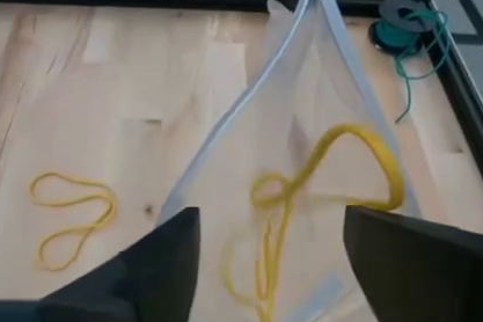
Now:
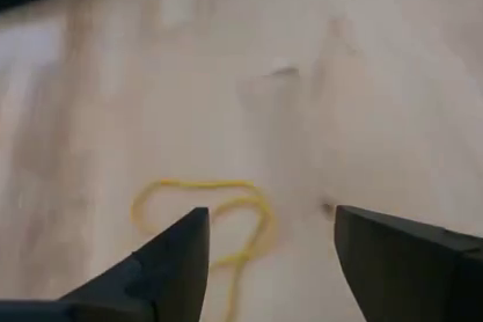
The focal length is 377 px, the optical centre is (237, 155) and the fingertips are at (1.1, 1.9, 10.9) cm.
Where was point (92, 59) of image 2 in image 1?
[24, 70]
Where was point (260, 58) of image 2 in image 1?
[141, 107]
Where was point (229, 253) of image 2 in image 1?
[84, 224]
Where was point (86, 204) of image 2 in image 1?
out of view
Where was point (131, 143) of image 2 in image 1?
[39, 141]
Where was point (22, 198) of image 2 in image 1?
out of view
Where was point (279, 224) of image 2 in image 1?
[119, 213]
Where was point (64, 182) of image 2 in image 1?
out of view
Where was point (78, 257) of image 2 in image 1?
out of view
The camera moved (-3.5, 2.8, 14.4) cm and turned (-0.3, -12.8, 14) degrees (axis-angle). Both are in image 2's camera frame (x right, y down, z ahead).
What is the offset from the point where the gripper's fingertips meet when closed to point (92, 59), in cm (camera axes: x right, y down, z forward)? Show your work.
In image 1: (24, 70)
Lens distortion: small
Without the rotation = (24, 70) rotated by (0.3, 12.8, -14) degrees = (111, 115)
Shift in y = 115 - 59 = 56 px
Pixels from centre = 115 - 155 = -40 px
Depth = (focal length * move down - pixels from centre * move ahead) / shift = (377 * 2.8 - (-40) * 14.4) / 56 = (1055.6 - (-576)) / 56 = 1631.6 / 56 = 29.1 cm
Right of the camera = (x - centre x) * depth / focal length = (92 - 237) * 29.1 / 377 = -11.2 cm
Down from the camera = (y - centre y) * depth / focal length = (59 - 155) * 29.1 / 377 = -7.4 cm
From the fingertips = (right, down, depth) - fingertips = (-11.2, -7.4, 29.1) - (1.1, 1.9, 10.9) = (-12.3, -9.3, 18.2) cm
Between the fingers? no
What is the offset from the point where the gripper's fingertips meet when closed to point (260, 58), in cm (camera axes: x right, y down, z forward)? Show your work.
In image 1: (141, 107)
Lens distortion: small
Without the rotation = (141, 107) rotated by (0.3, 12.8, -14) degrees = (218, 120)
Shift in y = 120 - 58 = 62 px
Pixels from centre = 120 - 155 = -35 px
Depth = (focal length * move down - pixels from centre * move ahead) / shift = (377 * 2.8 - (-35) * 14.4) / 62 = (1055.6 - (-504)) / 62 = 1559.6 / 62 = 25.2 cm
Right of the camera = (x - centre x) * depth / focal length = (260 - 237) * 25.2 / 377 = 1.5 cm
Down from the camera = (y - centre y) * depth / focal length = (58 - 155) * 25.2 / 377 = -6.5 cm
From the fingertips = (right, down, depth) - fingertips = (1.5, -6.5, 25.2) - (1.1, 1.9, 10.9) = (0.4, -8.4, 14.3) cm
Between the fingers? no
